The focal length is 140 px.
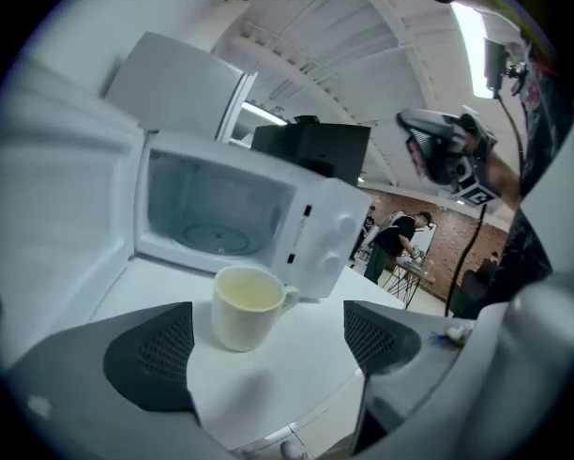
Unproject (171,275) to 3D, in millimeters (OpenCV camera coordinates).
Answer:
(-225, 88, 222)

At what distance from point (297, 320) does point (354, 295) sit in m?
0.25

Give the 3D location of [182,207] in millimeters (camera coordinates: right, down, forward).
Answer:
(-344, -77, 401)

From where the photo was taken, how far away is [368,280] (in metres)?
0.54

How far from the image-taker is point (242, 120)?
305.7cm

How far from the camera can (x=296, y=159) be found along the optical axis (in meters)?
1.21

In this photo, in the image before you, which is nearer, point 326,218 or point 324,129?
point 326,218

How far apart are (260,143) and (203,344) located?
67.96 inches

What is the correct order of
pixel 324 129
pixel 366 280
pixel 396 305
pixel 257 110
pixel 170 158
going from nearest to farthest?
pixel 170 158 → pixel 396 305 → pixel 366 280 → pixel 324 129 → pixel 257 110

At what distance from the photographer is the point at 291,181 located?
9.69 inches

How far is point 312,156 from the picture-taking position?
44.58 inches

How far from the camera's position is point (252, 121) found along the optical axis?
3.16 m

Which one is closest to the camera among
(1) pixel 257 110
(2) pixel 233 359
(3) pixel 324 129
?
(2) pixel 233 359

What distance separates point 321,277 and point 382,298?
0.33 meters

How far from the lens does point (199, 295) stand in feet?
0.69

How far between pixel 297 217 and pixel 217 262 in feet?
0.61

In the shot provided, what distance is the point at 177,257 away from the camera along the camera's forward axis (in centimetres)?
24.2

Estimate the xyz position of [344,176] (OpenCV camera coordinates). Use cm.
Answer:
(44.6, -41.9, 101.3)

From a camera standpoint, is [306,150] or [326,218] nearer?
[326,218]

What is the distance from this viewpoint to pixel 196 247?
272 mm

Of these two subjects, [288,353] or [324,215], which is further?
[324,215]

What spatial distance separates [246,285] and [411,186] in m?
5.72

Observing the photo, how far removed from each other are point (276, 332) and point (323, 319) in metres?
0.11
